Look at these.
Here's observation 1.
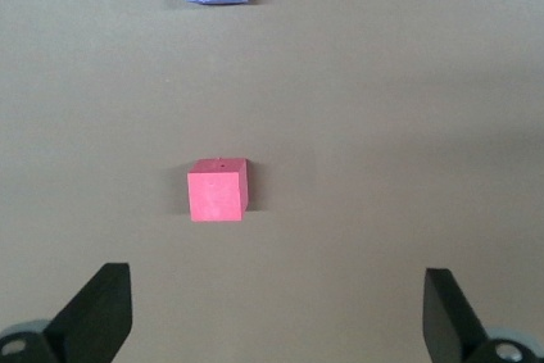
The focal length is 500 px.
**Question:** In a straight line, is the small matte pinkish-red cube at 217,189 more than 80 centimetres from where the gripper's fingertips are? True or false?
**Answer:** false

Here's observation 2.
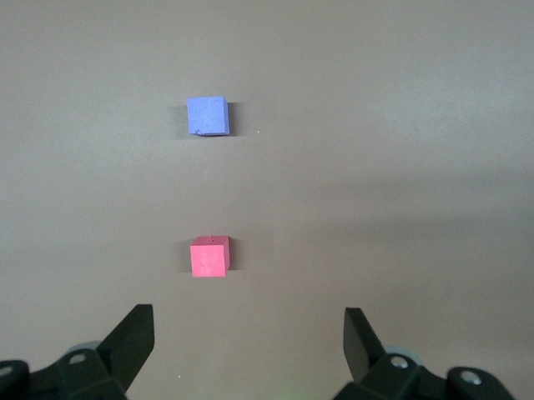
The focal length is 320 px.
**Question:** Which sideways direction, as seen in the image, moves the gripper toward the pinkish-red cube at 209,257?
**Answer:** left

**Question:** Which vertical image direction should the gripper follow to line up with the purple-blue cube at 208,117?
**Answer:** up

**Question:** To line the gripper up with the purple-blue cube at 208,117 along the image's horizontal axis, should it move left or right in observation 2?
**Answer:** left

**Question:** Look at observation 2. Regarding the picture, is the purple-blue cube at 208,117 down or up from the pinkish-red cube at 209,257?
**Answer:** up

